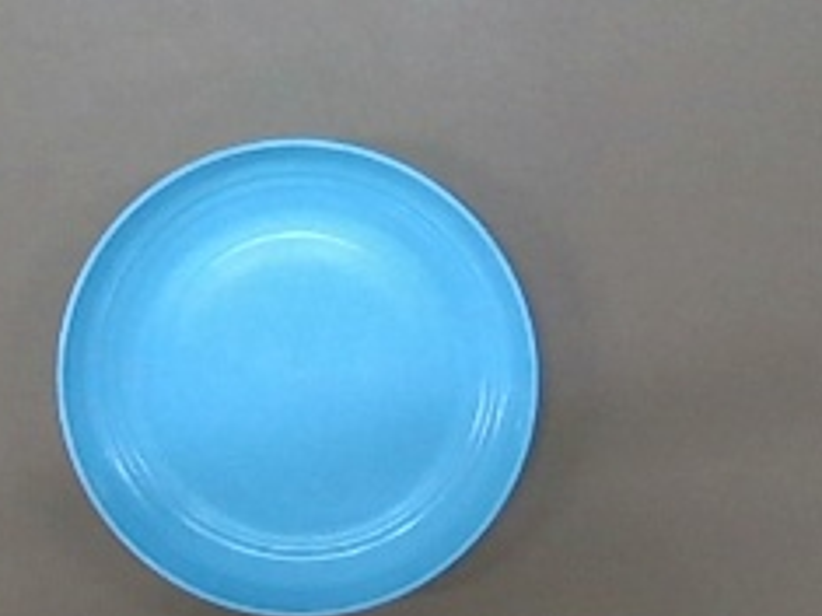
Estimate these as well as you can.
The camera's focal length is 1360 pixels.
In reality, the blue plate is 19.8 cm wide.
